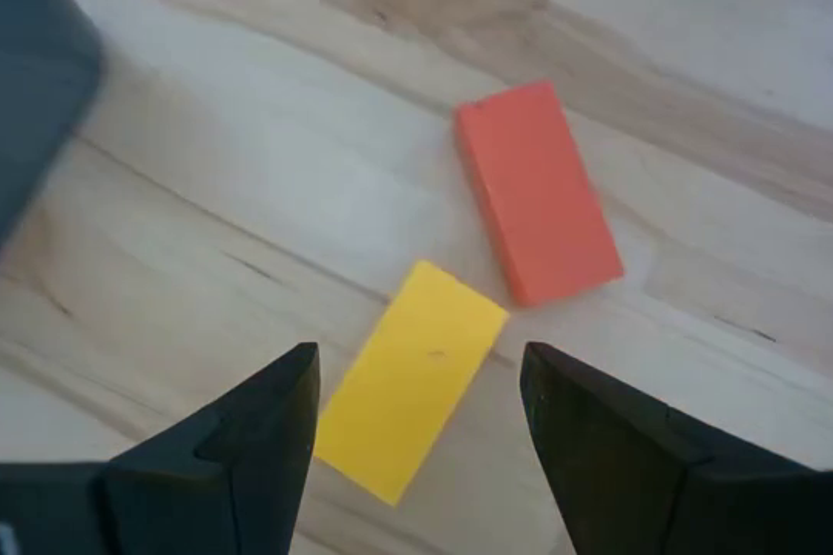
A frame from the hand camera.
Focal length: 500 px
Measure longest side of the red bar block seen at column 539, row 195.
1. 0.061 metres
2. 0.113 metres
1
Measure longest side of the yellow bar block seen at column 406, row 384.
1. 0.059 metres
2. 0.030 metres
1
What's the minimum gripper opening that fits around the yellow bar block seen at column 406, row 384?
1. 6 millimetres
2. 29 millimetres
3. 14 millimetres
2
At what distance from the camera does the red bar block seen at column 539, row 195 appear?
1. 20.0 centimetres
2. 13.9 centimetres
2
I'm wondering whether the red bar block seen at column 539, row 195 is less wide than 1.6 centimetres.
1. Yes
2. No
2
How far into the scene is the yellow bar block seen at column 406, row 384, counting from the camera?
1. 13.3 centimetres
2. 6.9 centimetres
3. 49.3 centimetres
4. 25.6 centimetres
1
